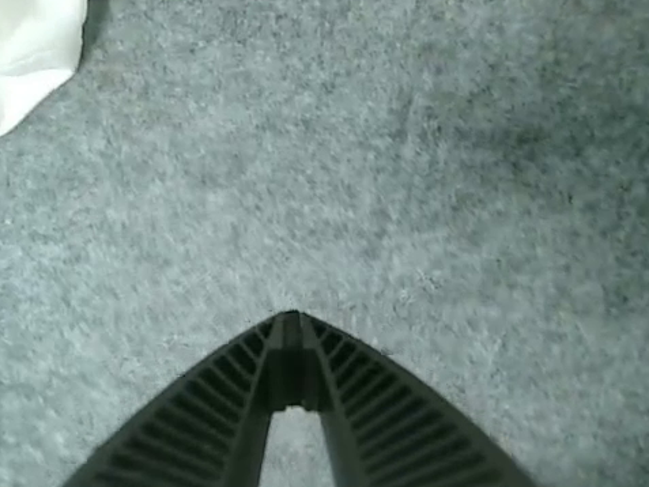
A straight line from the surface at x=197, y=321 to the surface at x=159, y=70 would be 93 millimetres long.
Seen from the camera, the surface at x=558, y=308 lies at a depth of 214 millimetres.
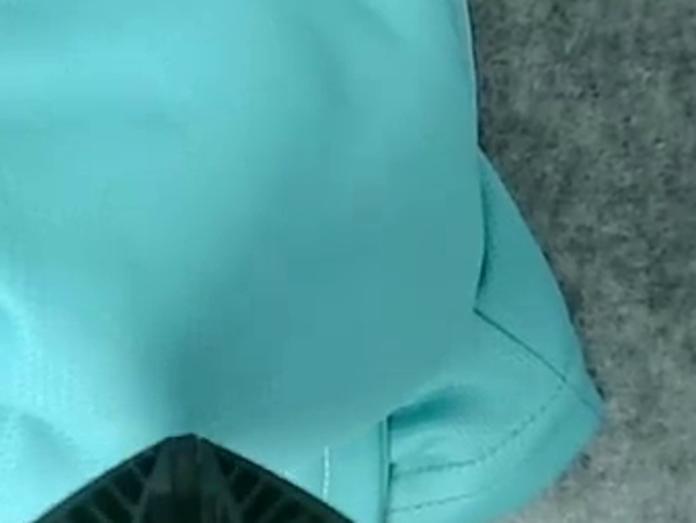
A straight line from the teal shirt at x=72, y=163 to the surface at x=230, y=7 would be 33 millimetres long.
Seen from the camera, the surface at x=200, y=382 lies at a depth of 129 millimetres.
